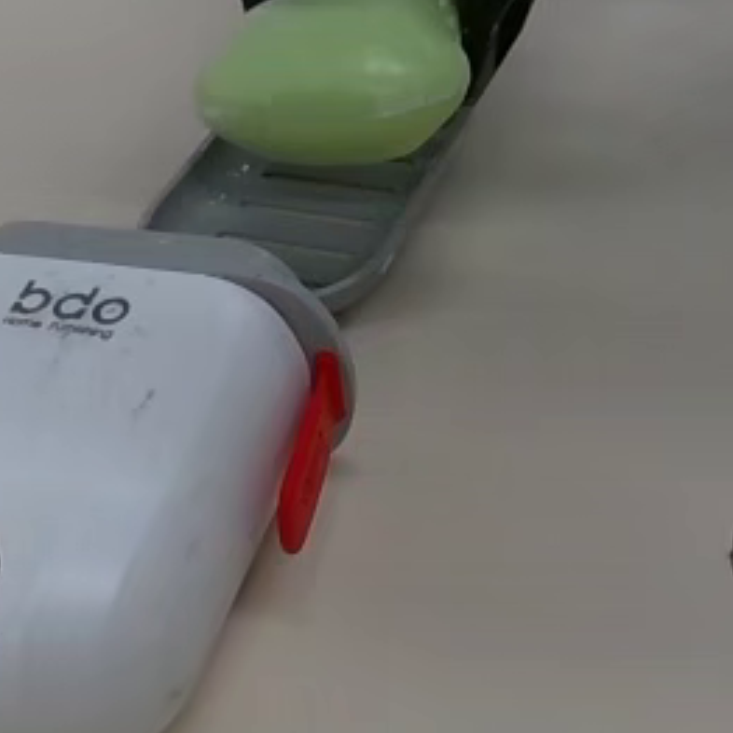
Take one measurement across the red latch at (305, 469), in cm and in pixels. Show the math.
Physical size ≈ 3.4 cm
Opposite edges: (282, 548), (338, 357)
Apparent size = √((338 - 282)² + (548 - 357)²) = 199 px
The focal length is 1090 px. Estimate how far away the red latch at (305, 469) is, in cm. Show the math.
Depth = focal length × physical size / apparent size = 1090 × 3.4 / 199 = 18.6 cm
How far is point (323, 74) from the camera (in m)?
0.205
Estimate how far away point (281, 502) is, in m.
0.173
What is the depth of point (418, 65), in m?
0.204
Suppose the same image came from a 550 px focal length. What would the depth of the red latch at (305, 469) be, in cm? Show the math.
Depth = focal length × physical size / apparent size = 550 × 3.4 / 199 = 9.4 cm
